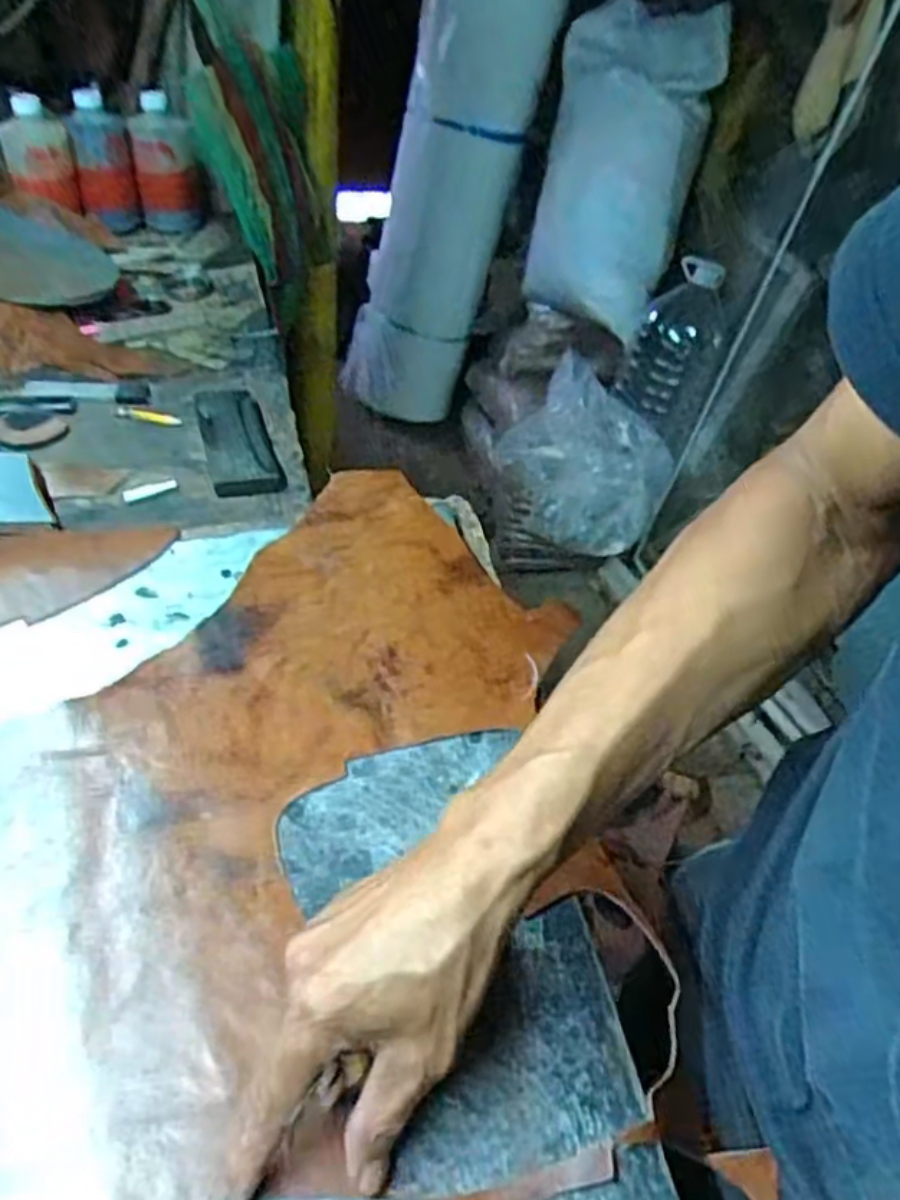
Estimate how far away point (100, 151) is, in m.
1.02
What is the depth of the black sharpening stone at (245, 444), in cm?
74.8
